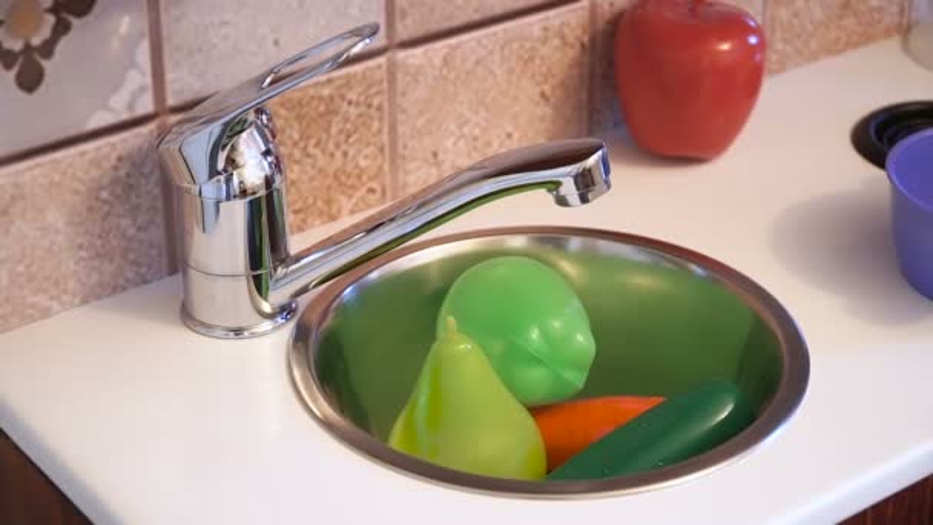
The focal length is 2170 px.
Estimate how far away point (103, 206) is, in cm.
93.8
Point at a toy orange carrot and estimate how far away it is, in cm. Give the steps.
Pixel: (585, 422)
Edges: (542, 438), (663, 398)
Apparent size = √((663 − 542)² + (438 − 398)²) = 127 px
Physical size ≈ 5.6 cm
Distance from the camera = focal length × physical size ÷ apparent size = 2170 × 5.6 ÷ 127 = 95.7 cm
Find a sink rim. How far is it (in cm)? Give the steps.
Pixel: (556, 488)
Edges: (293, 373), (809, 373)
Apparent size = 809 − 293 = 516 px
Physical size ≈ 21.1 cm
Distance from the camera = focal length × physical size ÷ apparent size = 2170 × 21.1 ÷ 516 = 88.7 cm
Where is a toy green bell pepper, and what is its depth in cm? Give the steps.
Pixel: (525, 326)
Edges: (470, 269), (582, 387)
Apparent size = √((582 − 470)² + (387 − 269)²) = 163 px
Physical size ≈ 7.2 cm
Distance from the camera = focal length × physical size ÷ apparent size = 2170 × 7.2 ÷ 163 = 95.9 cm
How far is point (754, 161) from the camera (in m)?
1.10
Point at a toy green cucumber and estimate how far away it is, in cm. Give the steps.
Pixel: (663, 433)
Edges: (548, 478), (746, 401)
Apparent size = √((746 − 548)² + (478 − 401)²) = 212 px
Physical size ≈ 8.8 cm
Distance from the camera = focal length × physical size ÷ apparent size = 2170 × 8.8 ÷ 212 = 90.1 cm
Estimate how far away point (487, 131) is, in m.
1.07
